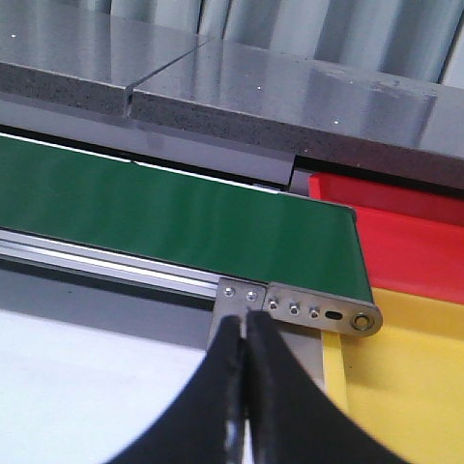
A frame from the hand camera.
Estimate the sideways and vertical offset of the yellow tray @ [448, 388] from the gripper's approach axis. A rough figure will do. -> 15 centimeters to the right / 17 centimeters down.
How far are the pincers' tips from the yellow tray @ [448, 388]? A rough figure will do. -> 30 centimeters.
